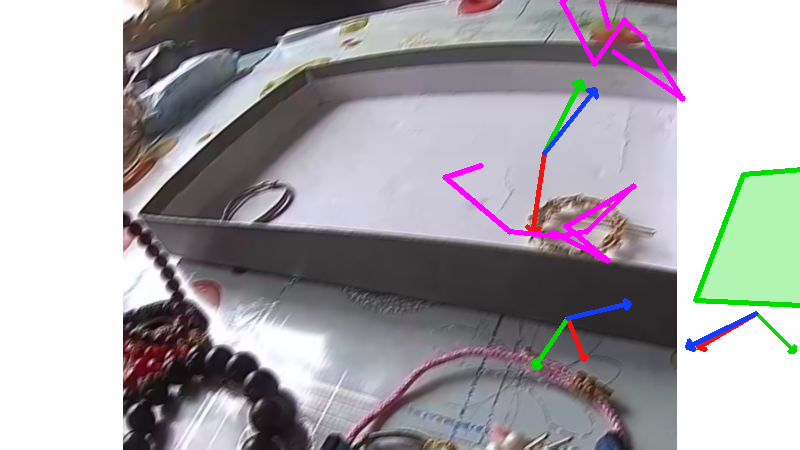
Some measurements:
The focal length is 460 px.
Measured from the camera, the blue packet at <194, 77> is 57.7 centimeters away.
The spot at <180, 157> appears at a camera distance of 44.2 centimeters.
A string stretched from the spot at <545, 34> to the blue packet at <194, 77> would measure 44.9 centimeters.
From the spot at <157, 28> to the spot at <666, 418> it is 118.5 centimeters.
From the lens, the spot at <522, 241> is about 19.1 centimeters away.
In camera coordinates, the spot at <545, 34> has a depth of 41.1 centimeters.
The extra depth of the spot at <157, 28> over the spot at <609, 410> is 80.5 centimeters.
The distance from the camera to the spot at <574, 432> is 12.3 centimeters.
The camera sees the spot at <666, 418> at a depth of 11.5 centimeters.
